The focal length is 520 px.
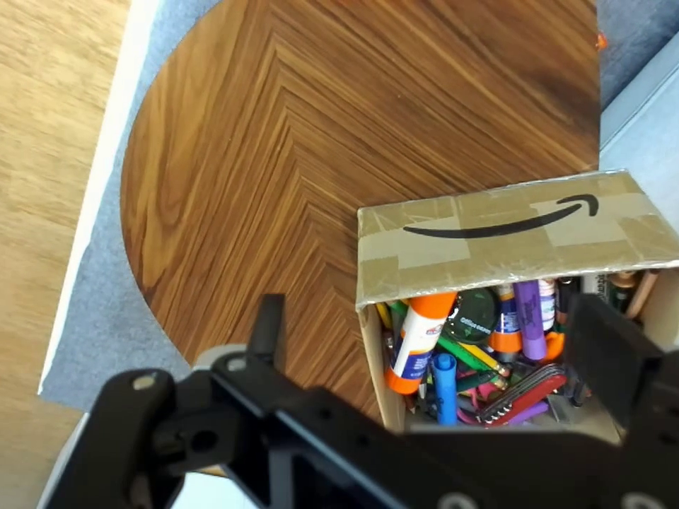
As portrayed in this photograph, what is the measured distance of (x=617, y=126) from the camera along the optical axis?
0.773m

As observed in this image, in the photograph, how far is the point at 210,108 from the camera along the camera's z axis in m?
0.354

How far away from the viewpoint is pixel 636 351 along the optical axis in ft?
0.417

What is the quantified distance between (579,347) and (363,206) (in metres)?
0.262

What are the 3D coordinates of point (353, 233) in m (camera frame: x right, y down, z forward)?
(0.011, -0.017, 0.418)

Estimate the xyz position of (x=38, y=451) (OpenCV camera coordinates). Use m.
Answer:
(-1.240, 0.813, 2.106)

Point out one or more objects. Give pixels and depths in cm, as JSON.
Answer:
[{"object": "glue stick", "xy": [421, 342], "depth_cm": 35.8}, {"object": "blue marker", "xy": [445, 389], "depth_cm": 42.5}, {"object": "red pocket knife", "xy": [523, 399], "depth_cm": 42.5}, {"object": "purple marker", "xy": [530, 321], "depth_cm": 38.2}, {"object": "box", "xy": [495, 243], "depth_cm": 33.5}]

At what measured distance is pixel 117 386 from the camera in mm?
105

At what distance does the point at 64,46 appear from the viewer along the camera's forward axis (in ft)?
3.926

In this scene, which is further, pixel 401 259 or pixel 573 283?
pixel 573 283

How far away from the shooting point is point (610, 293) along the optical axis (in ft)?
1.248

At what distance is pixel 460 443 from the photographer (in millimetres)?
94

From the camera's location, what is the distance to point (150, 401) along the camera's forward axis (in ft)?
0.330

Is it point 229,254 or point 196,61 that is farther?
point 229,254

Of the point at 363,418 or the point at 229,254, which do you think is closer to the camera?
the point at 363,418

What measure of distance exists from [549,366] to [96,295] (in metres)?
0.948

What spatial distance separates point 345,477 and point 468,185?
13.21 inches

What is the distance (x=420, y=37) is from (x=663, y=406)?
0.916 ft
